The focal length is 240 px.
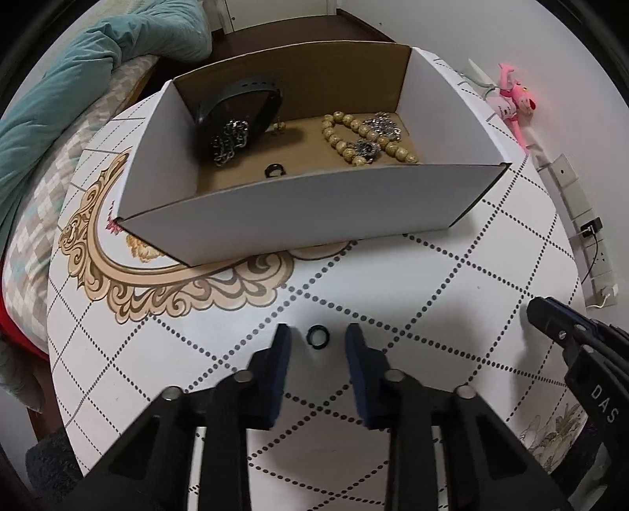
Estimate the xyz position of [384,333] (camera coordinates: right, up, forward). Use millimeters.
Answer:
(38, -37, 128)

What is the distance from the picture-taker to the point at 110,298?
14.0 cm

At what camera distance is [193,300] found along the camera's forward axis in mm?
137

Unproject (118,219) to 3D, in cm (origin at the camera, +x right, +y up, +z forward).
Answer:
(-8.5, 2.0, 7.6)

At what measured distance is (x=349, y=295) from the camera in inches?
5.31

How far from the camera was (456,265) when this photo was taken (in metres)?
0.136

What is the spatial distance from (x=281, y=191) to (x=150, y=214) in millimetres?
54

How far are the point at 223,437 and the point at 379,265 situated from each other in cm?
11.8

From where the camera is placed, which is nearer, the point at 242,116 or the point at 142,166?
the point at 142,166

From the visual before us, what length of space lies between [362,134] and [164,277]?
176mm

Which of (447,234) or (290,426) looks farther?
(447,234)

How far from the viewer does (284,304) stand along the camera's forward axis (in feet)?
0.442

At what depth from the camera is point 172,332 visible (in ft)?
0.434

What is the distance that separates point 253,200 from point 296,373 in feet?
0.305

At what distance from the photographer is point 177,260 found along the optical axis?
128 mm

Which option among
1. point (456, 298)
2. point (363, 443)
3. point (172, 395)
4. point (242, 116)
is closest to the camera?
point (172, 395)

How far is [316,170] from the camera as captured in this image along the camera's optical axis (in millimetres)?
156
